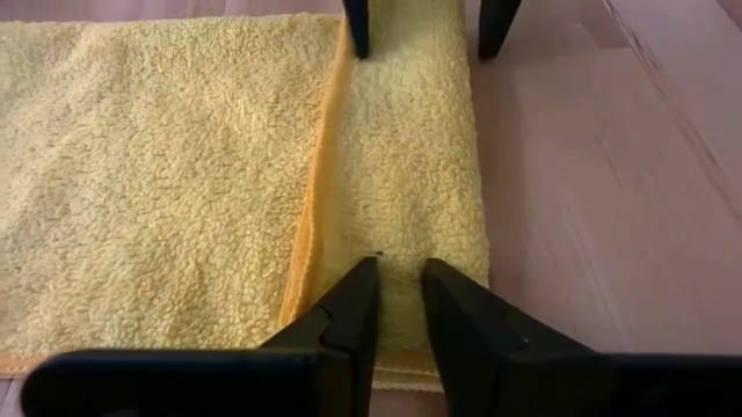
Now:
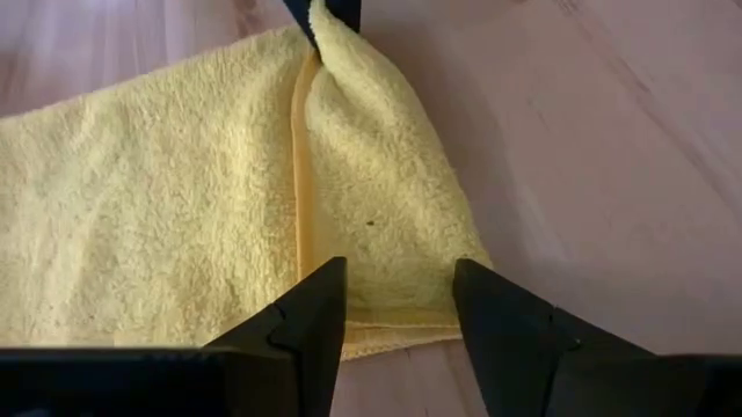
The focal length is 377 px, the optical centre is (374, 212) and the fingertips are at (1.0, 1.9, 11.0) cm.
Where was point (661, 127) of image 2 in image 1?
[723, 192]
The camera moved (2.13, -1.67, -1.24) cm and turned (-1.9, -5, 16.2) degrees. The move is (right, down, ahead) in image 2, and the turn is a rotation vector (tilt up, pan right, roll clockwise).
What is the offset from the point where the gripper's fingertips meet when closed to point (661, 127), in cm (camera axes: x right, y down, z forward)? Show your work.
In image 1: (723, 192)
Lens distortion: small
Without the rotation = (723, 192) rotated by (1.9, 5, -16.2) degrees = (768, 66)
Shift in x = 768 − 661 = 107 px
Pixels from centre = 768 − 374 = 394 px
Depth = (focal length × move right − pixels from centre × move ahead) / shift = (377 × 2.13 − 394 × (-1.24)) / 107 = (803.01 − (-488.56)) / 107 = 1291.57 / 107 = 12.1 cm
Right of the camera ≈ 9.4 cm
Down from the camera ≈ -2.8 cm
From the fingertips = (right, down, depth) − fingertips = (9.4, -2.8, 12.1) − (1.0, 1.9, 11.0) = (8.4, -4.7, 1.1) cm
Between the fingers? no
